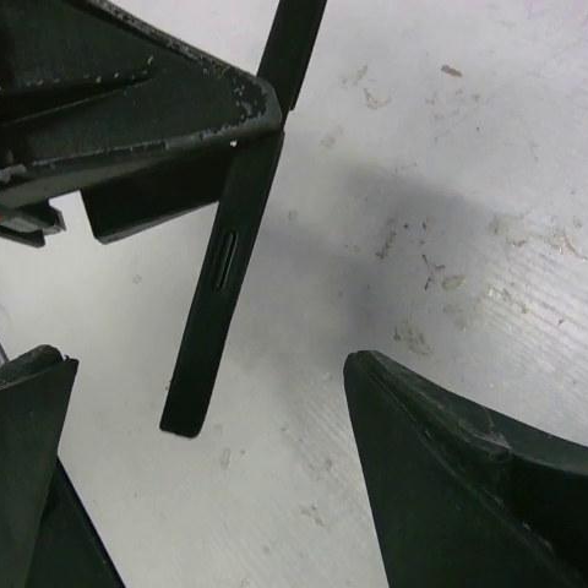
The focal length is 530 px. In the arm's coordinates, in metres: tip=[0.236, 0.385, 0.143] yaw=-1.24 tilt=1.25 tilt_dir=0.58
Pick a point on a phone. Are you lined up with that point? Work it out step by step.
Phone: pixel (221, 262)
Going straight down, the gripper lands at: (205, 358)
Offset right in the picture ~ 0.010 m
Offset up in the picture ~ 0.025 m
Picture right, in the arm's axes = (cos(yaw), sin(yaw)) = (cos(-1.24), sin(-1.24)) = (0.325, -0.946)
Picture up, in the arm's axes = (-sin(yaw), cos(yaw)) = (0.946, 0.325)
Move = offset right * picture right + offset up * picture up = 0.010 * (0.325, -0.946) + 0.025 * (0.946, 0.325) = (0.027, -0.001) m
Target = tip + move = (0.236, 0.385) + (0.027, -0.001) = (0.263, 0.384) m
Length of the move = sqrt(0.027**2 + (-0.001)**2) = 0.027 m
Lined up (within 0.02 m)? 0.027 >= 0.02, so no
